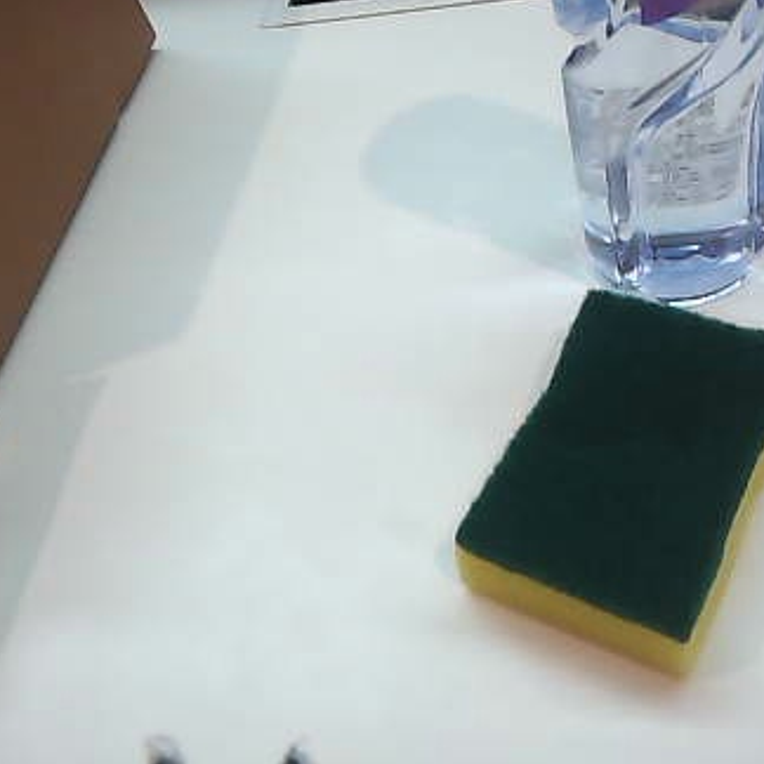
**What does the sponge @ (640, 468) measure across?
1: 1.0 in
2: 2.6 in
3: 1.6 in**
2

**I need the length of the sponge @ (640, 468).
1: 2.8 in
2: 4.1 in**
2

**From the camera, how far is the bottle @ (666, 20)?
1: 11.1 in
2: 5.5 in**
1

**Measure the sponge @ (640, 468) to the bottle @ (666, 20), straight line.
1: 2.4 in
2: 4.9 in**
2

